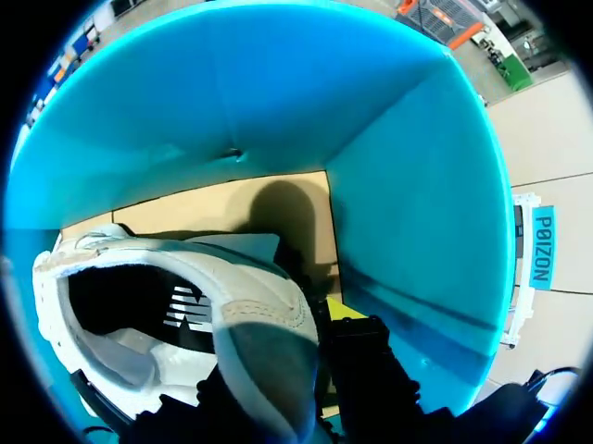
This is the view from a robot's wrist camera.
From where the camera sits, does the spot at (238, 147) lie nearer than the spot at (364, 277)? Yes
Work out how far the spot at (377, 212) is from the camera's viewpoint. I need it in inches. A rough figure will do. 4 inches
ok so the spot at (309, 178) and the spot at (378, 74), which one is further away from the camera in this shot The spot at (309, 178)
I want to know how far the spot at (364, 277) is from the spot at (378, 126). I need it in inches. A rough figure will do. 4 inches
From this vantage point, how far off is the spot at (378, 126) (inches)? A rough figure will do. 3 inches
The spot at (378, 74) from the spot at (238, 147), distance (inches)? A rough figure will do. 3 inches
